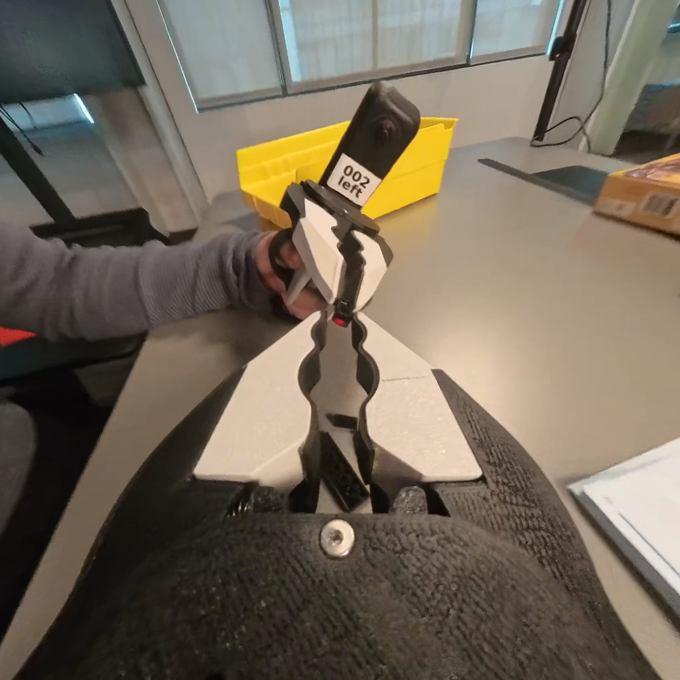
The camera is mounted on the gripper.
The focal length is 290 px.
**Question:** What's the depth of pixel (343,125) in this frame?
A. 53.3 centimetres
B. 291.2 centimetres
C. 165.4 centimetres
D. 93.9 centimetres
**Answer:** A.

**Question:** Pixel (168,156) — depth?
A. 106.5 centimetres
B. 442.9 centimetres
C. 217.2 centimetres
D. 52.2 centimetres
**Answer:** C.

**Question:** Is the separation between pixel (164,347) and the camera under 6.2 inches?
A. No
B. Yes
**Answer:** A.

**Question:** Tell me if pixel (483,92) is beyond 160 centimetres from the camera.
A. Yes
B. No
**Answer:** A.

